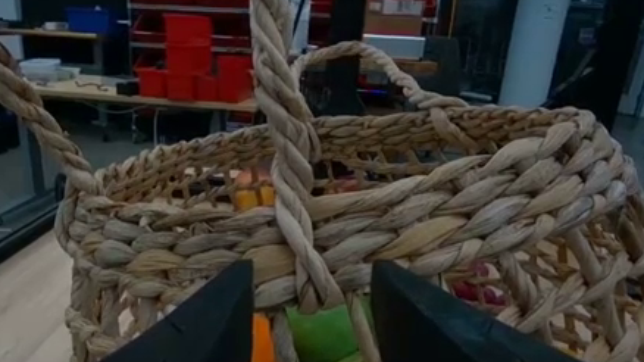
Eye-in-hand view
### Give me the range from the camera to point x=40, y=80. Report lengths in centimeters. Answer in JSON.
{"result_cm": 238.9}

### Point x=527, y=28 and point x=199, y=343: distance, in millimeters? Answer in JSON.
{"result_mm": 5020}

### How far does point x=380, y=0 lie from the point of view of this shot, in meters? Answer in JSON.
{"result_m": 2.539}

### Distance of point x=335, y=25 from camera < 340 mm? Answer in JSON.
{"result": false}

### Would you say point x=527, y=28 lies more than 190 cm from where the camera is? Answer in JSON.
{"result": true}

